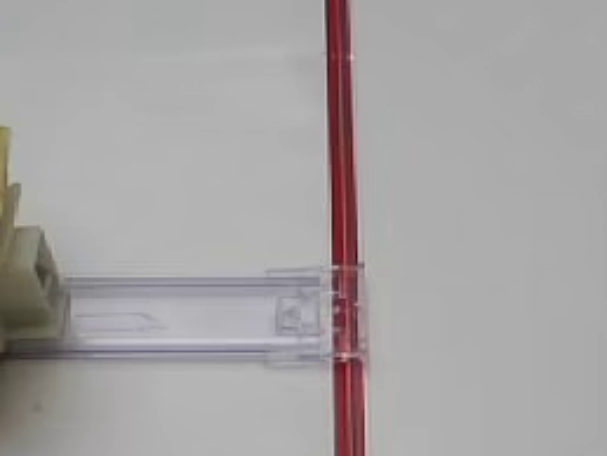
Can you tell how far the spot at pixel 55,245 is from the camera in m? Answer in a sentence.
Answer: The camera is separated from the spot at pixel 55,245 by 0.436 m.
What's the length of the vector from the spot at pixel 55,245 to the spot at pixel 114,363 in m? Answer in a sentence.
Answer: distance from the spot at pixel 55,245 to the spot at pixel 114,363 is roughly 0.060 m
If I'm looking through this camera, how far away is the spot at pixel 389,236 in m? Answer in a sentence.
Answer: From the viewpoint of this photo, the spot at pixel 389,236 is 0.438 m away.
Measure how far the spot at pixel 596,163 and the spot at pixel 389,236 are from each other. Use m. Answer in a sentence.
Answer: The segment joining the spot at pixel 596,163 and the spot at pixel 389,236 has a length of 0.092 m.
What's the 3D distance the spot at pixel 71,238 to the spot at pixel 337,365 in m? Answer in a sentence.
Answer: Taking depth into account, the spot at pixel 71,238 and the spot at pixel 337,365 are 0.116 m apart.
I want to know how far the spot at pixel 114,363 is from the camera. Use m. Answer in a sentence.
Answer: From where the picture was taken, the spot at pixel 114,363 is about 0.403 m away.
